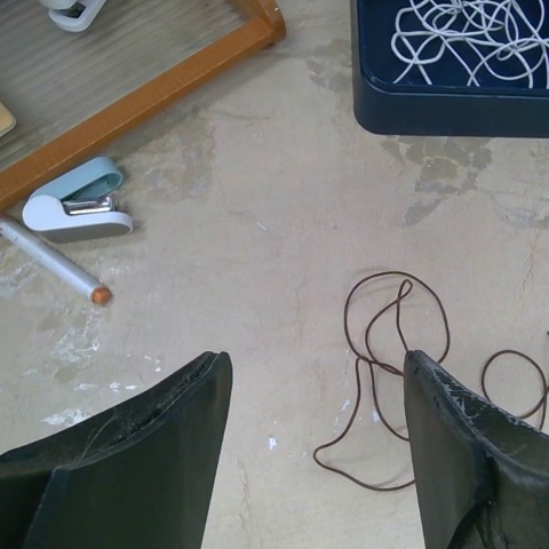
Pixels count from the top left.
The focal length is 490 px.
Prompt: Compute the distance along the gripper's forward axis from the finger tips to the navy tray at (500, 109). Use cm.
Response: approx. 24.6cm

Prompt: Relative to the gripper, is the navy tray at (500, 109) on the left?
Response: nope

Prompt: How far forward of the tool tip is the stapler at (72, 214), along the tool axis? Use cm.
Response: approx. 17.2cm

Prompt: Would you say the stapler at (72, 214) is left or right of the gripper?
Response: left

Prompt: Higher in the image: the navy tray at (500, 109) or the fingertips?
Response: the navy tray at (500, 109)

